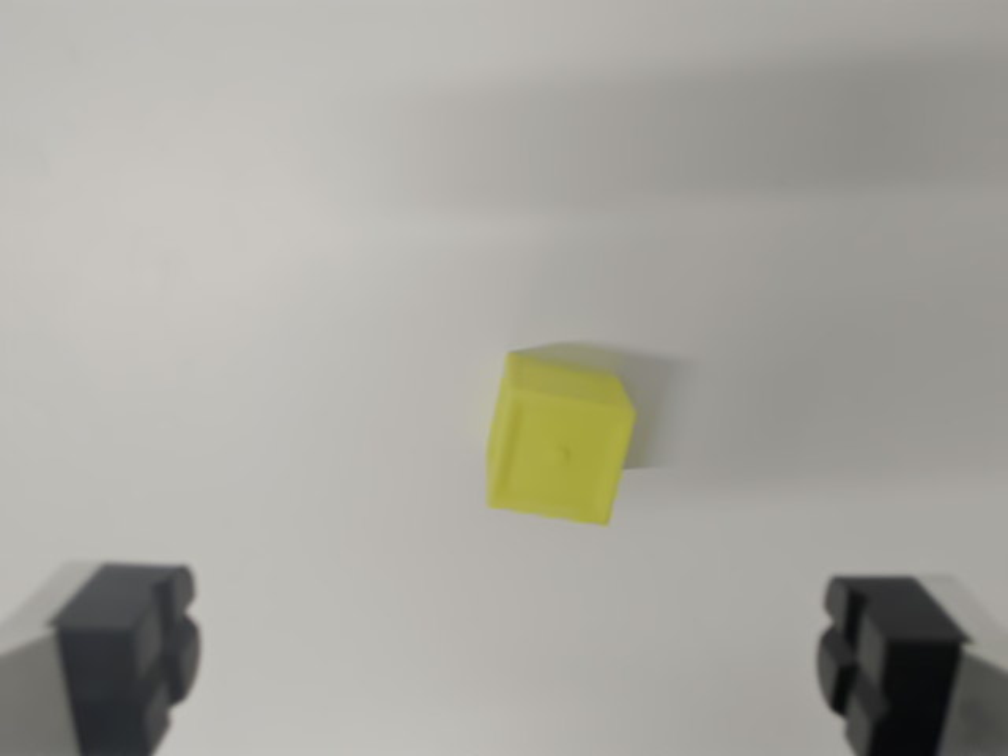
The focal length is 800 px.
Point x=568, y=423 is 5.0 cm above the table.
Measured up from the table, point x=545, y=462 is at 5.0 cm.
